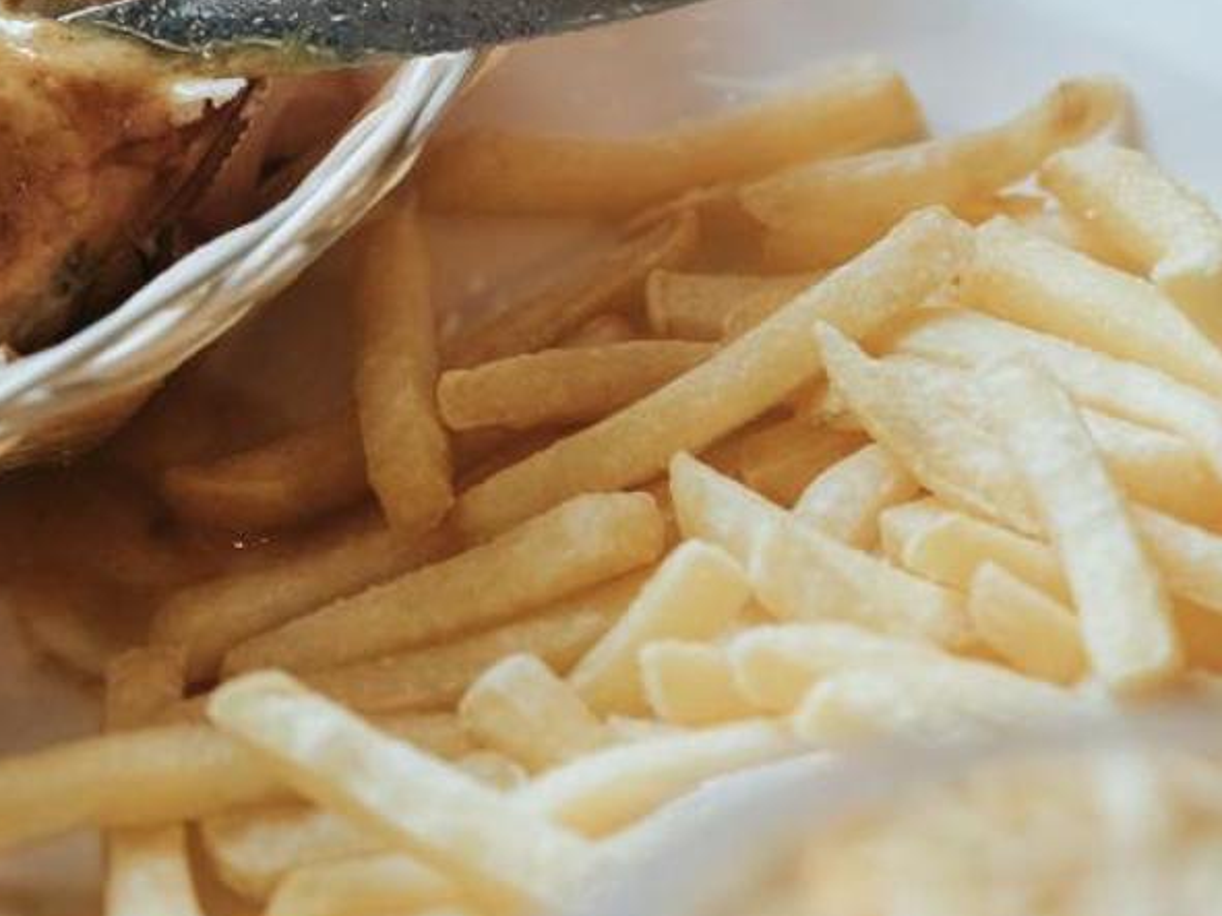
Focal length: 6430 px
1. What's the distance from my viewpoint to pixel 854,553 (cm)? A rough figure will do. Just the number.
77
2. How far off is the french fry seen at 730,377 from whoever took this picture (cm)? A rough figure will do. Just the number.
80
3. Is pixel 917,551 at less than 200cm from the camera?
yes
4. What distance is there between pixel 174,453 and the french fry seen at 730,377 (cm)? A rough figure will do. Just the number.
8
5. Need depth of pixel 174,453 from the camera. Use cm. A rough figure will do. Just the number.
83
6. Pixel 108,666 is how far from the camera (cm)? A rough figure will do. Just the number.
79
